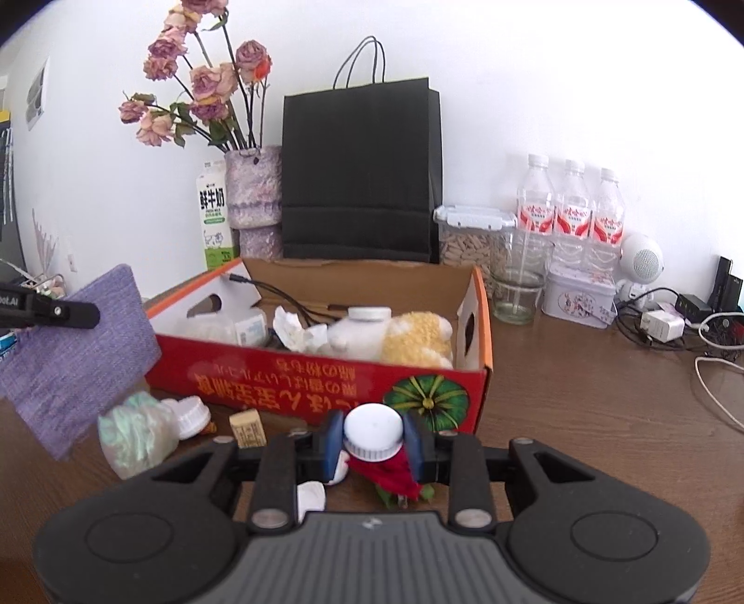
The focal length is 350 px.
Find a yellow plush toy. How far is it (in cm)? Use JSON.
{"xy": [418, 341], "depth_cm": 27.9}
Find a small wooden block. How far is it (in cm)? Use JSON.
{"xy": [248, 427], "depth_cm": 23.3}
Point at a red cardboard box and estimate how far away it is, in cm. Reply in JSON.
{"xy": [325, 390], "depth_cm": 24.9}
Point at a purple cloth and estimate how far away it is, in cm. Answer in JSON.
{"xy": [78, 357], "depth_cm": 18.1}
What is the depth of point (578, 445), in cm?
23.8
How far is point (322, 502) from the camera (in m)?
0.191
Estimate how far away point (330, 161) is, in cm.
49.2
